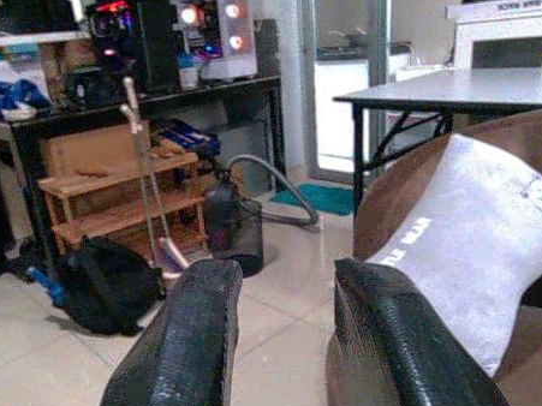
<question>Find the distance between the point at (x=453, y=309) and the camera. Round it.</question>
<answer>The point at (x=453, y=309) sits about 28 inches away.</answer>
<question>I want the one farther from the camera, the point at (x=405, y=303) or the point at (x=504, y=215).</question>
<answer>The point at (x=504, y=215) is more distant.</answer>
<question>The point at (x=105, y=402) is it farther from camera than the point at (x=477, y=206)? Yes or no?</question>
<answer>no</answer>
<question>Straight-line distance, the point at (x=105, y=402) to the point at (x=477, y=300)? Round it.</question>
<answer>They're about 29 inches apart.</answer>
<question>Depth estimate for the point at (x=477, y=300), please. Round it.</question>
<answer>Close to 28 inches.</answer>
